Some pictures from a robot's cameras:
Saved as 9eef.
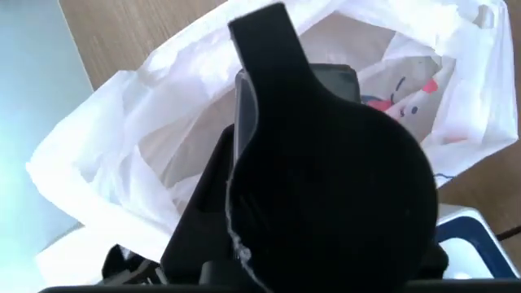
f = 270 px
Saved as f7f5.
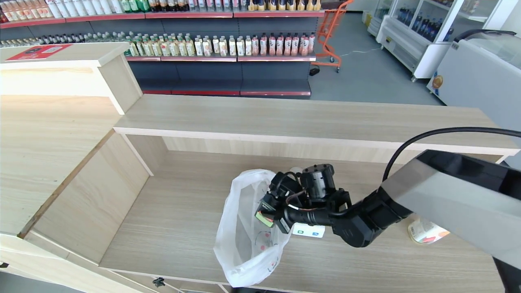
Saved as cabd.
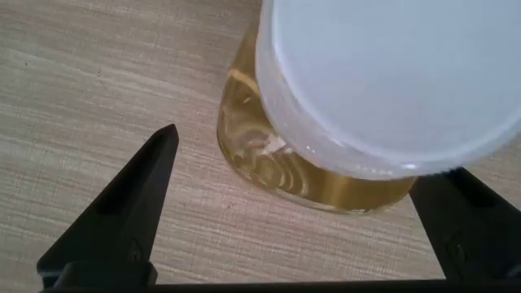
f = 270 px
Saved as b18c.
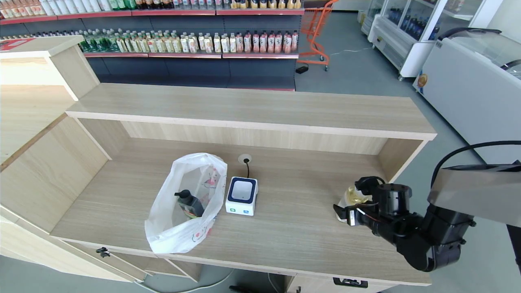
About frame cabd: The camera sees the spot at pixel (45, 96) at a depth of 20.9 centimeters.
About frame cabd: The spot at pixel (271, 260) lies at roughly 19.4 centimeters from the camera.
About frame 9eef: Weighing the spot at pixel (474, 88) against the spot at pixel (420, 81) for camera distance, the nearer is the spot at pixel (474, 88).
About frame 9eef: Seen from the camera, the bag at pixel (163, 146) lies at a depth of 25.1 centimeters.
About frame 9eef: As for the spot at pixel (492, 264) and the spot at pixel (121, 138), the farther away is the spot at pixel (121, 138).
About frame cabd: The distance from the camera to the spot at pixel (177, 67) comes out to 20.9 centimeters.
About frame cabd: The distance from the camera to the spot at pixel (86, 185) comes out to 20.0 centimeters.
